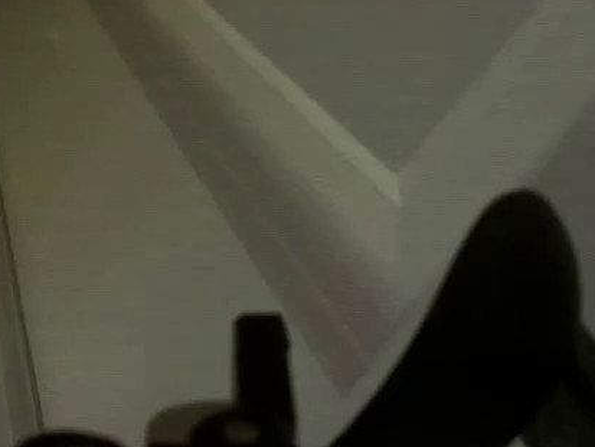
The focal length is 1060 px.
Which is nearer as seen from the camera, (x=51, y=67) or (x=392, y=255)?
(x=392, y=255)

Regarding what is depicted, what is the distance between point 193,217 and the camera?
0.374 m

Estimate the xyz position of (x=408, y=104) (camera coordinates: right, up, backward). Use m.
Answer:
(0.031, 0.034, -0.308)

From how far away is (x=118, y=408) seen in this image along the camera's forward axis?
0.337 metres

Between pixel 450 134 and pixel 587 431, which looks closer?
pixel 587 431

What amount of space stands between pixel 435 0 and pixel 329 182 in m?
0.064

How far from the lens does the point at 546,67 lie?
272mm

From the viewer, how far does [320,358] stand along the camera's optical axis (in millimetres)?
273

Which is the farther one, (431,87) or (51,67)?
(51,67)

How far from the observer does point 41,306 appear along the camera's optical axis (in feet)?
1.435

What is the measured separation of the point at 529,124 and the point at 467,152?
0.018 meters

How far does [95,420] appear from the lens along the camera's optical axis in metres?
0.345

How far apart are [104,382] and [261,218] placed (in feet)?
0.261

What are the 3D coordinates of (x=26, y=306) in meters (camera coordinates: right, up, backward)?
(-0.118, -0.036, -0.452)

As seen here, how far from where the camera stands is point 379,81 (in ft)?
1.074

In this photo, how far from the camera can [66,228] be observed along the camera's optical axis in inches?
18.30

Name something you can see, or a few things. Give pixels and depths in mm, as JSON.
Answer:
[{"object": "lever", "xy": [481, 339], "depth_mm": 160}]

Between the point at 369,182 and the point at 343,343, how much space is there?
54 mm
